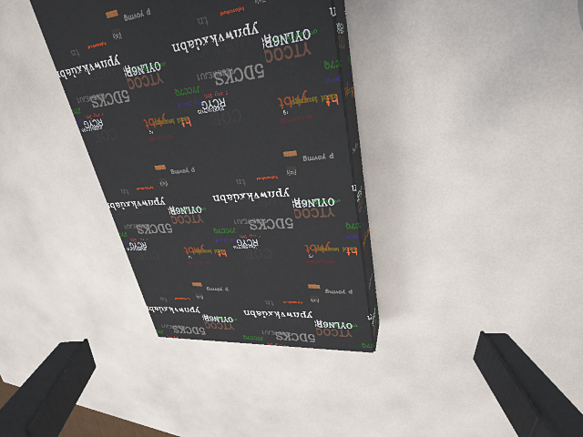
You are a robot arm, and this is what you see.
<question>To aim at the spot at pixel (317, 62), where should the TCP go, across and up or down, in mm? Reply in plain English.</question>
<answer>Shift it 12 millimeters right and 68 millimeters up.</answer>
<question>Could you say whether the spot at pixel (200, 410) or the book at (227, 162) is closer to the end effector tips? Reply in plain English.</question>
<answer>The book at (227, 162) sits closer.</answer>
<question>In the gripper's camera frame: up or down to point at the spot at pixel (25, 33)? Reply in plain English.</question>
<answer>Nudge it up.</answer>
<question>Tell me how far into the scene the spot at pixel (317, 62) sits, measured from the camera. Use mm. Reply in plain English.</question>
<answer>Looks like 138 millimeters.</answer>
